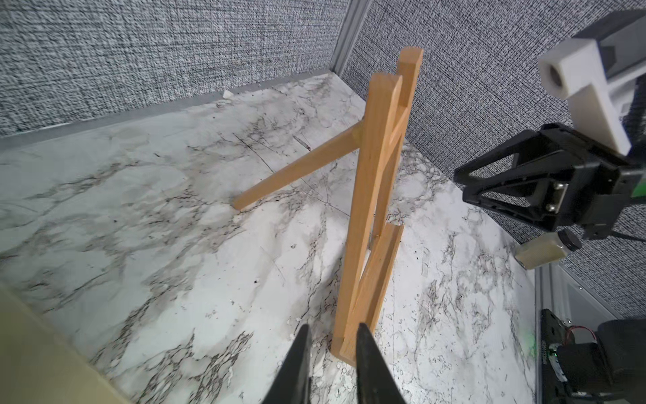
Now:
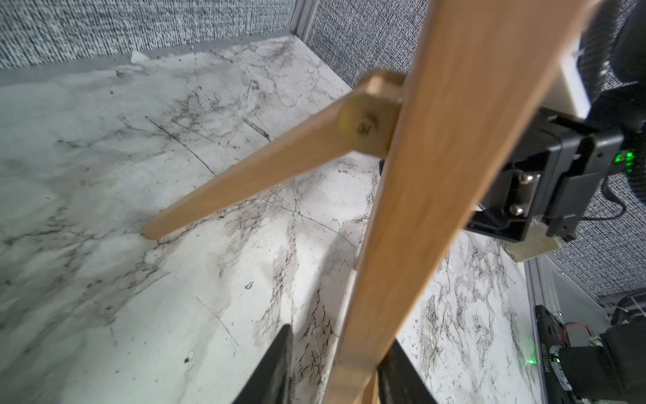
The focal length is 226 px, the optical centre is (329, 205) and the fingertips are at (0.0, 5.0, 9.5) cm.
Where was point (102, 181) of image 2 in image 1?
[210, 171]
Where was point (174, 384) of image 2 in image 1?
[249, 293]
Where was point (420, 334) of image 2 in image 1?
[420, 305]
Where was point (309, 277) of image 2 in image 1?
[334, 248]
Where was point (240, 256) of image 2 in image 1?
[288, 227]
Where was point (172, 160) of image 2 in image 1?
[248, 161]
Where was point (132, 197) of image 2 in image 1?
[225, 182]
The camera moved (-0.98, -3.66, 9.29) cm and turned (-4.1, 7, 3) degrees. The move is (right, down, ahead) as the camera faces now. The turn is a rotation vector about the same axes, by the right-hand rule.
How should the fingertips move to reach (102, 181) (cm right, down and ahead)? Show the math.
Match in image 1: (210, 171)
Lens distortion: small
With the camera's turn undone = (210, 171) rotated by (4.1, -7, -3) degrees = (168, 159)
Parallax in x = 168 − 102 = 66 px
Pixels from centre = 168 − 329 = -161 px
Depth = (focal length × move right − pixels from centre × move ahead) / parallax = (226 × (-0.98) − (-161) × 9.29) / 66 = (-221.48 − (-1495.69)) / 66 = 1274.21 / 66 = 19.3 cm
Right of the camera ≈ -19.6 cm
Down from the camera ≈ -2.0 cm
Offset = (right, down, depth) − fingertips = (-19.6, -2.0, 19.3) − (0.0, 5.0, 9.5) = (-19.6, -7.0, 9.8) cm
Would the fingertips close on that exact spot? no
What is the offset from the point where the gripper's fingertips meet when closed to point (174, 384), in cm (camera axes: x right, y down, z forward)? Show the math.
Match in image 1: (249, 293)
Lens distortion: small
With the camera's turn undone = (249, 293) rotated by (4.1, -7, -3) degrees = (224, 284)
Parallax in y = 284 − 384 = -100 px
Pixels from centre = 284 − 205 = 79 px
Depth = (focal length × move down − pixels from centre × move ahead) / parallax = (226 × (-3.66) − 79 × 9.29) / (-100) = (-827.16 − 733.91) / (-100) = -1561.07 / (-100) = 15.6 cm
Right of the camera ≈ -10.8 cm
Down from the camera ≈ 11.6 cm
Offset = (right, down, depth) − fingertips = (-10.8, 11.6, 15.6) − (0.0, 5.0, 9.5) = (-10.8, 6.6, 6.1) cm
Would the fingertips close on that exact spot? no
